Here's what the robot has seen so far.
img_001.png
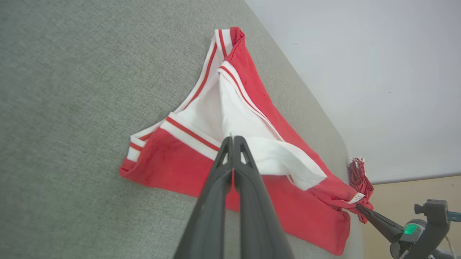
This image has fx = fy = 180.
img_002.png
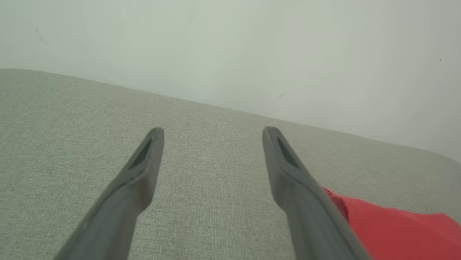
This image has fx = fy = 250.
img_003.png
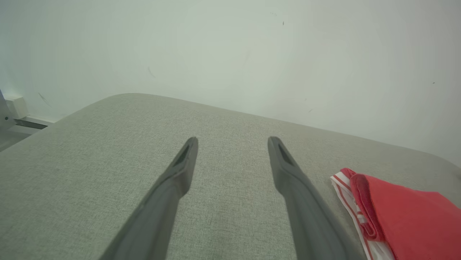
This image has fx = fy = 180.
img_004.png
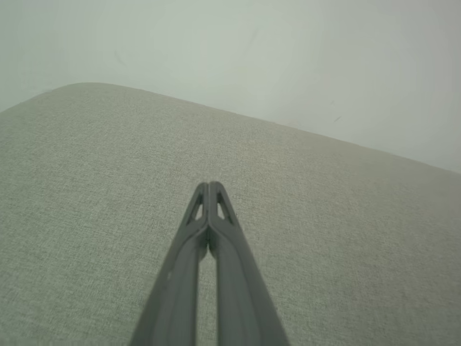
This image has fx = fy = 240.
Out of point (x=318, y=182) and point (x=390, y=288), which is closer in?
point (x=390, y=288)
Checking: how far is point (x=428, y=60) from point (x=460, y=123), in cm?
approx. 20.5cm
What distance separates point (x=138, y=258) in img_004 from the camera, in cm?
approx. 16.8cm
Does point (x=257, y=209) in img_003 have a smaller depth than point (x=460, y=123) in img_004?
yes
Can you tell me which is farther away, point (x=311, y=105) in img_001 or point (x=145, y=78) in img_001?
point (x=311, y=105) in img_001
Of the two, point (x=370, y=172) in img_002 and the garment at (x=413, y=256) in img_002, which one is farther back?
point (x=370, y=172) in img_002
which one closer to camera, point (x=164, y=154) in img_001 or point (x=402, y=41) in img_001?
point (x=164, y=154) in img_001
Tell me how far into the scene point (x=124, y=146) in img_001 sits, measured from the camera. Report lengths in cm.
approx. 12.9cm
